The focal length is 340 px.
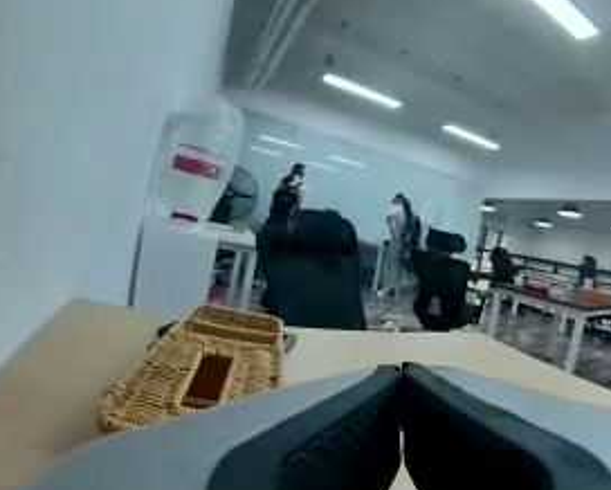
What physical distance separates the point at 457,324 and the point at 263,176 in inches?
143.32

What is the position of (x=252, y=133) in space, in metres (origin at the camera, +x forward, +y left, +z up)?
(5.020, 0.829, 1.644)

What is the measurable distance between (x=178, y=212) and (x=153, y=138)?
30.9cm

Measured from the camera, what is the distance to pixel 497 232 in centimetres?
566.1

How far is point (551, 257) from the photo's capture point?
499.9cm

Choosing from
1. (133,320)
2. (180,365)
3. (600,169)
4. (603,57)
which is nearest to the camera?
(180,365)

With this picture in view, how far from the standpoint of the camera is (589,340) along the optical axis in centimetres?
358.6

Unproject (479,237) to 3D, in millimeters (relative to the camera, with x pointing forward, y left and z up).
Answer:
(5619, -3114, 90)

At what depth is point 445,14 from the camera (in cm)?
314.6

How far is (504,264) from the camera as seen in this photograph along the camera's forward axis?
4.864m

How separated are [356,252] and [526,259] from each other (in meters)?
5.289

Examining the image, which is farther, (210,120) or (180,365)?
(210,120)

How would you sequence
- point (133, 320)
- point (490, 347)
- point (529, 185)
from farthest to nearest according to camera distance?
point (529, 185)
point (490, 347)
point (133, 320)

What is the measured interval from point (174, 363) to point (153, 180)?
116.3cm

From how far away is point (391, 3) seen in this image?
3251mm

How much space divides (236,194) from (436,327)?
3232 mm

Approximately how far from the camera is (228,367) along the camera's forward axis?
0.348m

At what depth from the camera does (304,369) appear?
56.5cm

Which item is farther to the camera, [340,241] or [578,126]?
[578,126]

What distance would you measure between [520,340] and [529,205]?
104.67 inches

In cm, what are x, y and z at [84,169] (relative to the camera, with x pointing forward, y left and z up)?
(59.2, 41.0, 12.6)

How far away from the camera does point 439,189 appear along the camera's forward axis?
5415 millimetres

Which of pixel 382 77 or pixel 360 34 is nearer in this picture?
pixel 360 34
